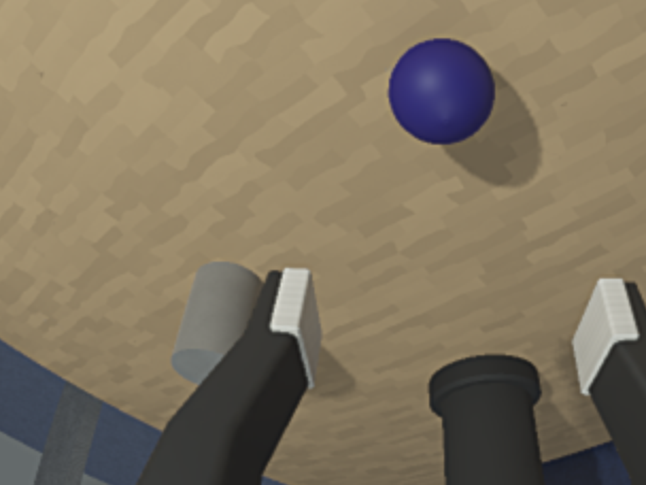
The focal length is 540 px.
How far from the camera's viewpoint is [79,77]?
239 millimetres

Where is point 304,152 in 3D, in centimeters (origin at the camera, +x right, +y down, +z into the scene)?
(-0.9, -4.4, 25.9)

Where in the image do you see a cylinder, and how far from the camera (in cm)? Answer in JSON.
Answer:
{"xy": [213, 318], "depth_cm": 29.8}

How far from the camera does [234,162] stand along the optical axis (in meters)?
0.269

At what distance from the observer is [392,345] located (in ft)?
1.240

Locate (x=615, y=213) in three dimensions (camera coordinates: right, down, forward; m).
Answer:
(0.161, -0.014, 0.267)

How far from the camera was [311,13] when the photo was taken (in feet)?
0.676

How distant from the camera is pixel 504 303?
332mm

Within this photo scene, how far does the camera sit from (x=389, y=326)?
0.360 meters

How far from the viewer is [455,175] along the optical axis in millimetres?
260

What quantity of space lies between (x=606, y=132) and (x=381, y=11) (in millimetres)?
124

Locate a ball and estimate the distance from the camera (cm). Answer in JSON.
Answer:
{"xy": [440, 90], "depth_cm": 18.2}

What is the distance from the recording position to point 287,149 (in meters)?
0.259
